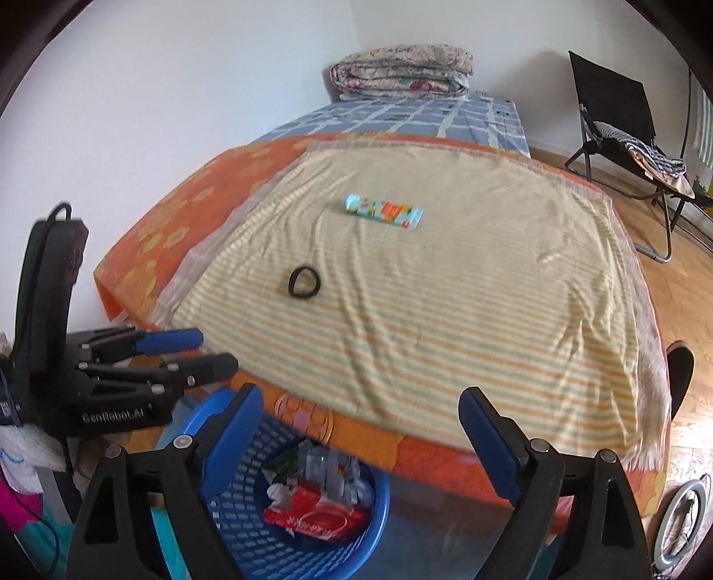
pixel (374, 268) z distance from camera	27.9 cm.
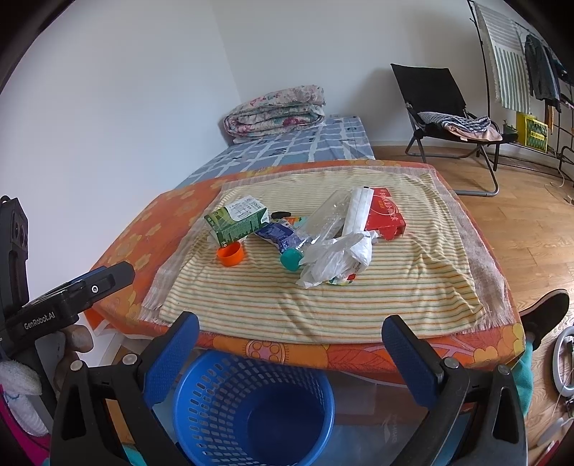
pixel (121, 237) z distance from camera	71.3 cm.
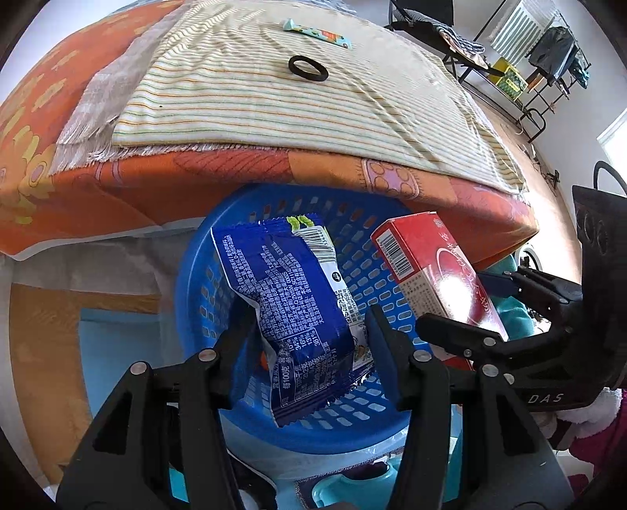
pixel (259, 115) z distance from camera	15.3 cm.
